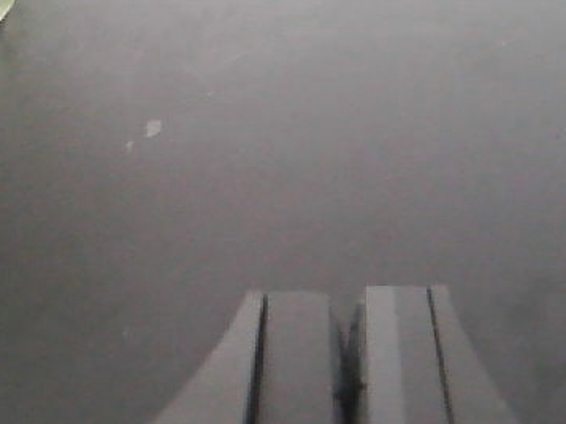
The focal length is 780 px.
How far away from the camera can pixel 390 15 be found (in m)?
0.479

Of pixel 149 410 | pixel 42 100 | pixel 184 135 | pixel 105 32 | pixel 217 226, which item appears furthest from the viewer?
pixel 105 32

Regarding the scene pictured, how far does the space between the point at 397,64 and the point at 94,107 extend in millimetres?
168

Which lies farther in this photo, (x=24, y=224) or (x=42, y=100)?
(x=42, y=100)

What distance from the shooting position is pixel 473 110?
39.3cm

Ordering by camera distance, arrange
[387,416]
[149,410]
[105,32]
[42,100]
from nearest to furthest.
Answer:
[387,416] < [149,410] < [42,100] < [105,32]

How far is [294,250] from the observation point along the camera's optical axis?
1.082 ft

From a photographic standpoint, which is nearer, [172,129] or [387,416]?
[387,416]

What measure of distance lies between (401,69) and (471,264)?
0.155 m

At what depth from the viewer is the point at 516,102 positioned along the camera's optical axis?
0.395 m

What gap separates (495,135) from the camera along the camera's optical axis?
0.375m

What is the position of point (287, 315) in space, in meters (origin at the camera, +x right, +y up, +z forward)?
(0.001, -0.014, 0.110)

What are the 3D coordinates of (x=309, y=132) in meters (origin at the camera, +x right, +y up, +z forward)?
(0.013, 0.040, 0.392)

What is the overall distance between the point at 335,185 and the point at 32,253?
0.436 ft

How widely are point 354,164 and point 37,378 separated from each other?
0.536 feet

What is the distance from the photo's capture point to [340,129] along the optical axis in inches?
15.44

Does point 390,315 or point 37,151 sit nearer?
point 390,315

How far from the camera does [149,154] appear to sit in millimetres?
390

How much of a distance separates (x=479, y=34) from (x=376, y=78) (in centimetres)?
7.7

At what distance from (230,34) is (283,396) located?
0.405 meters

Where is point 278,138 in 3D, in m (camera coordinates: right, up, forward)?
(-0.002, 0.036, 0.391)

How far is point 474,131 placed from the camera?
38.0cm

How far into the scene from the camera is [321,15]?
1.597 feet
